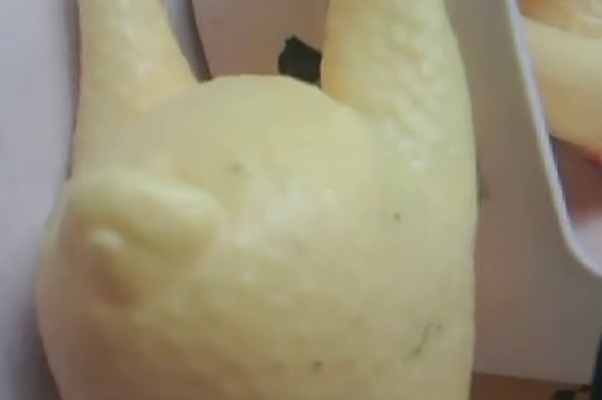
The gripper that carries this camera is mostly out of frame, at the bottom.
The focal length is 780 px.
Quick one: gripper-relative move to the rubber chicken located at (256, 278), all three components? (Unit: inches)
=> The rubber chicken located at (256, 278) is 0.1 in left, 0.6 in up and 0.1 in forward.
